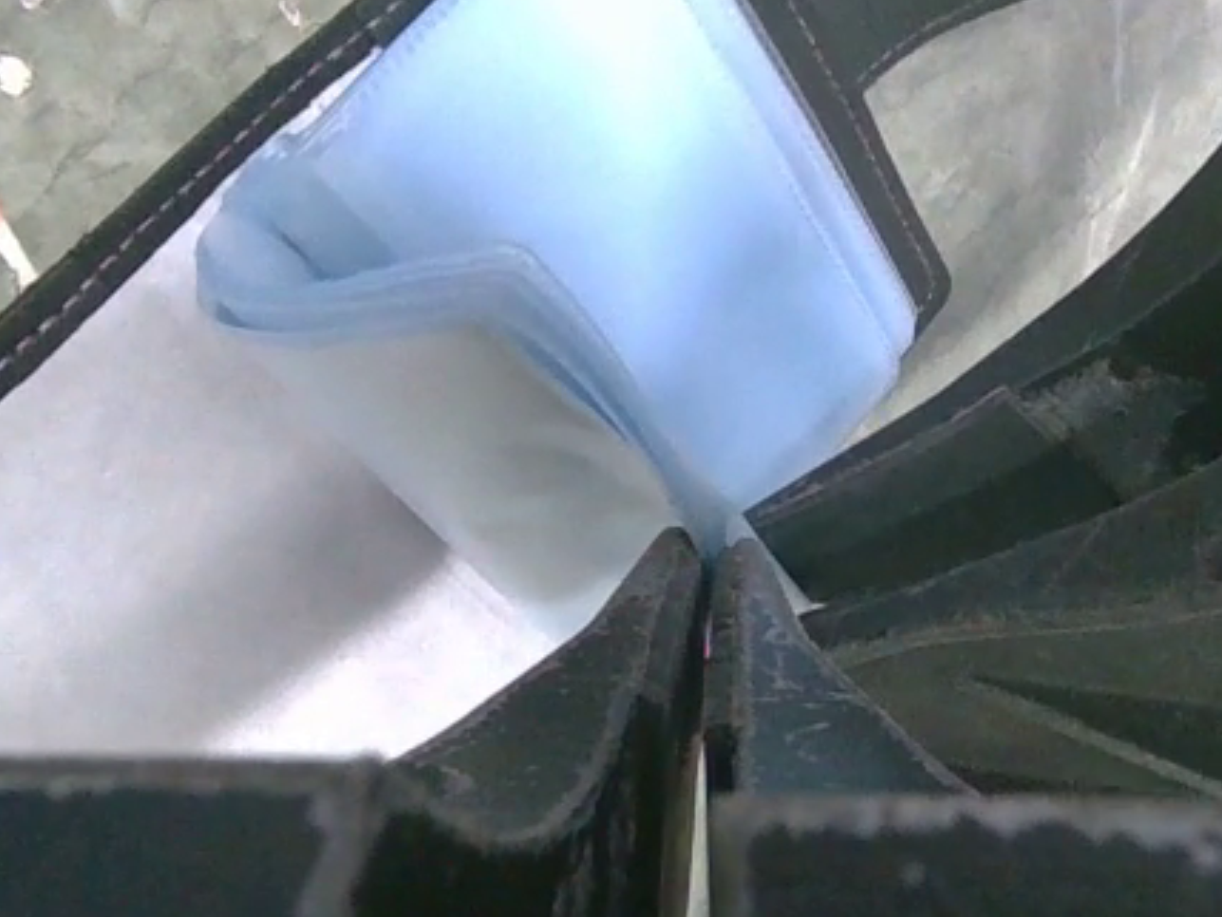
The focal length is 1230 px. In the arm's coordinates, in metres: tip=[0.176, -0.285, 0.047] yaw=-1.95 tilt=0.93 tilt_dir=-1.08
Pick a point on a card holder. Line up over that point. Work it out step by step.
Card holder: pixel (115, 559)
Spot straight below the gripper: (535, 481)
Offset right in the picture ≈ -0.056 m
Offset up in the picture ≈ 0.000 m
Picture right, in the arm's axes = (cos(yaw), sin(yaw)) = (cos(-1.95), sin(-1.95)) = (-0.370, -0.929)
Picture up, in the arm's axes = (-sin(yaw), cos(yaw)) = (0.929, -0.370)
Move = offset right × picture right + offset up × picture up = -0.056 × (-0.370, -0.929) + 0.000 × (0.929, -0.370) = (0.021, 0.052) m
New position = tip + move = (0.176, -0.285) + (0.021, 0.052) = (0.197, -0.233) m
Distance to move = √(0.021² + 0.052²) = 0.056 m
Lined up before moving (within 0.02 m)? 0.056 ≥ 0.02, so no
